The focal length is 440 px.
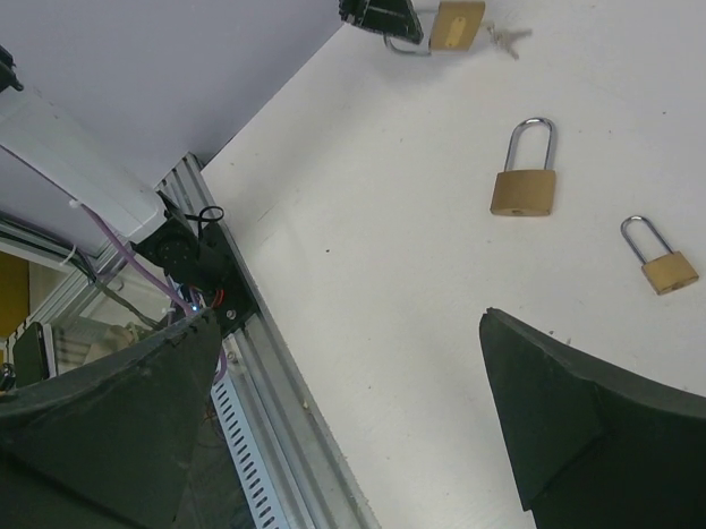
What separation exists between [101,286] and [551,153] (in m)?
0.81

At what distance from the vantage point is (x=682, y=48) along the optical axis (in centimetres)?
42.4

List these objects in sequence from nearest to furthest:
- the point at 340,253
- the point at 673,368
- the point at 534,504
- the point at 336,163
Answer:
the point at 534,504, the point at 673,368, the point at 340,253, the point at 336,163

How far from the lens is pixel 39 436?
63 mm

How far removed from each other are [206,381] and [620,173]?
1.378 feet

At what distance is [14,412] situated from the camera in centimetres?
6.2

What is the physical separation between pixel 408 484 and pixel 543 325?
189 millimetres

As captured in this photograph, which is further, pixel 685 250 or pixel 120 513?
pixel 685 250

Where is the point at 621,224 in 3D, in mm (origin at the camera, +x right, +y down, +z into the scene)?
(239, -35, 389)

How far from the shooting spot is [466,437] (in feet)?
1.28

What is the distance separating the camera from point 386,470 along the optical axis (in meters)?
0.41

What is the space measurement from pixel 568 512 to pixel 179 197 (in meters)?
0.80

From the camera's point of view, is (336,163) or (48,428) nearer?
(48,428)

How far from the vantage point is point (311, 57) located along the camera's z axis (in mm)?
749

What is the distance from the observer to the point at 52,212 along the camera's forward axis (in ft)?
2.56

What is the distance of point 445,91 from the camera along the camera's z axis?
0.56 m

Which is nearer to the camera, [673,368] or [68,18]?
[673,368]

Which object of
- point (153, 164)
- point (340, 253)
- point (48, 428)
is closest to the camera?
point (48, 428)

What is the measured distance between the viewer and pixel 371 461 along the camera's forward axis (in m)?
0.43

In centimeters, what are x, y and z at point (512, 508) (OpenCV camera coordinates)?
(12.9, 19.7, 35.1)

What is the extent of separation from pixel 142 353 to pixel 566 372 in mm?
93

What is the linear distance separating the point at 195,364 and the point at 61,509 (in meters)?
0.06

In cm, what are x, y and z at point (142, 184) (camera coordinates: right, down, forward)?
(-24.3, -9.3, 50.7)
